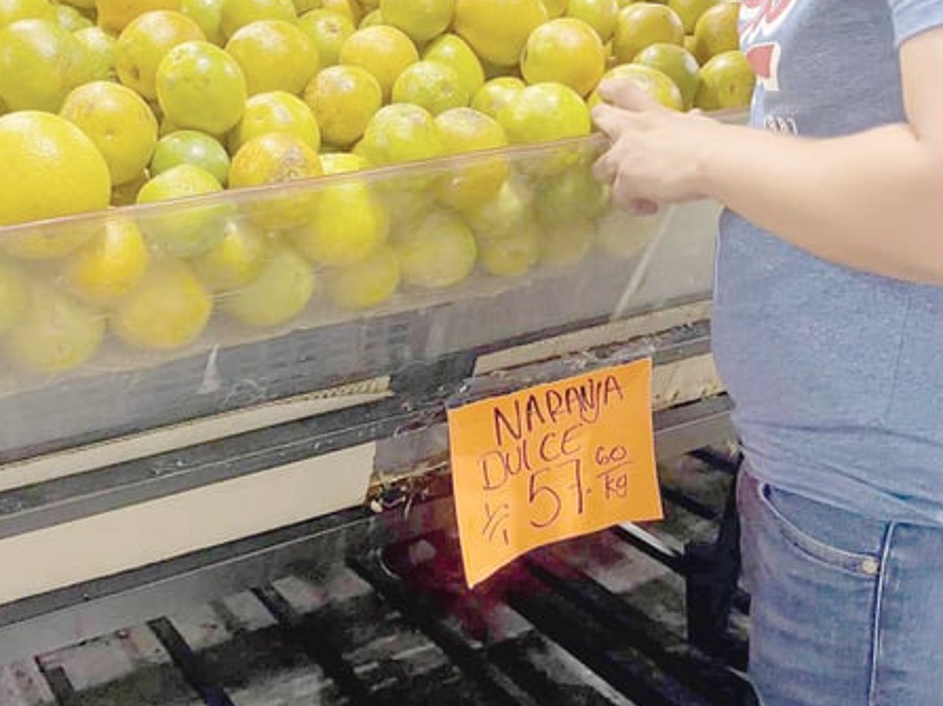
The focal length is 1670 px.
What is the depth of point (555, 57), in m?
1.208
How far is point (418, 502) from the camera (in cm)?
114.9
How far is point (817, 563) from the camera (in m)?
1.087
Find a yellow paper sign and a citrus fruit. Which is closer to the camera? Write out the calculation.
Yellow paper sign: at (553, 464), depth ≈ 116.2 cm
Citrus fruit: at (30, 171), depth ≈ 97.1 cm
Comparison: 97.1 < 116.2
Closer: citrus fruit
